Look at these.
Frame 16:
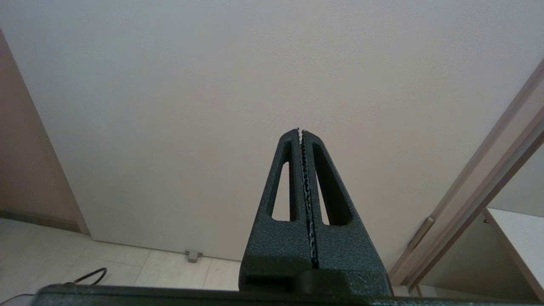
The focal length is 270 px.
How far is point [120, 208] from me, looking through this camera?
About 742 millimetres.
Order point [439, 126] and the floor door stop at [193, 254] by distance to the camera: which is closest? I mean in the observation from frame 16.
Point [439, 126].
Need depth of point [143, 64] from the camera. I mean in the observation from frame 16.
About 490 millimetres.
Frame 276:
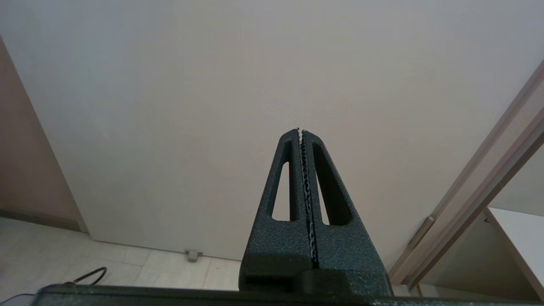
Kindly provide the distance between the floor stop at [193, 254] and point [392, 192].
About 592 millimetres.
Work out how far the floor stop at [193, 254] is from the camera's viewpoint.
About 824 millimetres.
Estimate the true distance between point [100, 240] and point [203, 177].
About 479 millimetres.
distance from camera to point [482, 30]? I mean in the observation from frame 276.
About 399 millimetres.
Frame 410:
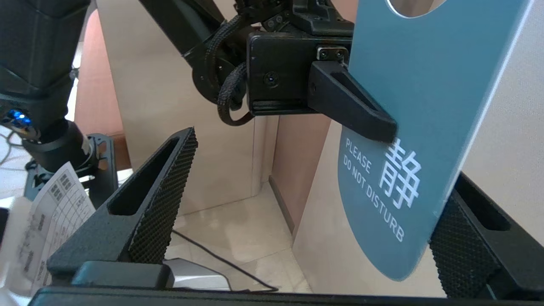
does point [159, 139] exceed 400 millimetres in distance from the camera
Yes.
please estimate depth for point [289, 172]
About 961 millimetres.
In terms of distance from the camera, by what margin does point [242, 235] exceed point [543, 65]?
About 811 millimetres.
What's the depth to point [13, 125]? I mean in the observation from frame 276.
About 656 millimetres.
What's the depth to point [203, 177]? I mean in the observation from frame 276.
About 644 millimetres.
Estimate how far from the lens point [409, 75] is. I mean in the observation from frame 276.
About 451 millimetres.
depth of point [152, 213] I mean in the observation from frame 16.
About 744 millimetres.
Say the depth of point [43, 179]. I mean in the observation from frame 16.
About 758 millimetres.
